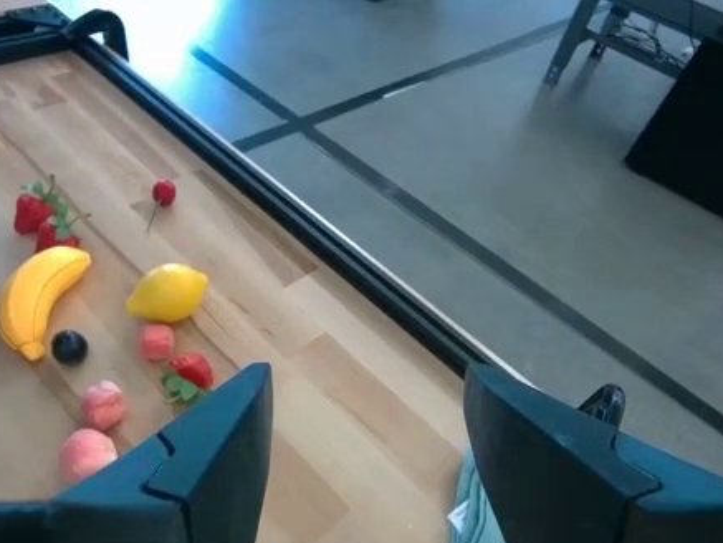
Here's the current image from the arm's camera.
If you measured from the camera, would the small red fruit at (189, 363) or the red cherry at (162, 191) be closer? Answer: the small red fruit
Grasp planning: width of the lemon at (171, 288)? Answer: 0.045 metres
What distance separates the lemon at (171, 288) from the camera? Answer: 0.395 metres
